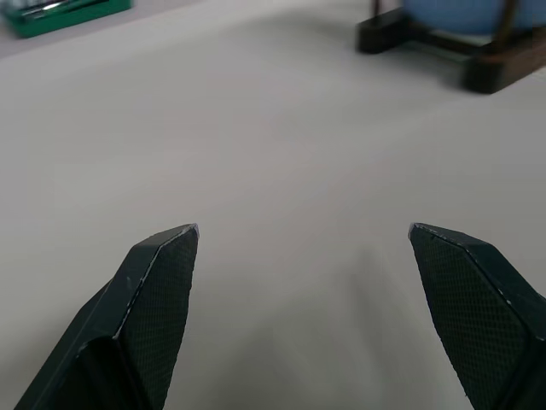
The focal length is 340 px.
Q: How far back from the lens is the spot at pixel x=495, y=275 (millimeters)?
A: Around 67 millimeters.
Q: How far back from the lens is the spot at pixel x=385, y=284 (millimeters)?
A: Around 112 millimeters.
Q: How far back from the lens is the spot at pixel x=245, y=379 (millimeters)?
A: Around 92 millimeters.
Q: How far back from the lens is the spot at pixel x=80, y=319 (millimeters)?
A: Around 60 millimeters.
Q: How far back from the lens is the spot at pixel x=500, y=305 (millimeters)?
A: Around 62 millimeters.
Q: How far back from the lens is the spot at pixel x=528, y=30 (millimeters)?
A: Around 208 millimeters.
